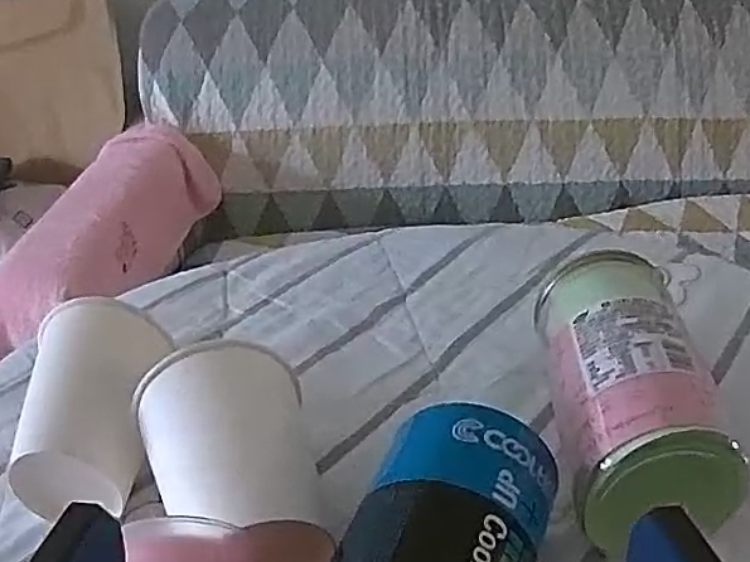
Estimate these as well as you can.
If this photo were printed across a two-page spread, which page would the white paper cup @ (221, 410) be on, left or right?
Left.

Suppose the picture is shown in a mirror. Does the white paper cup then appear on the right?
Yes.

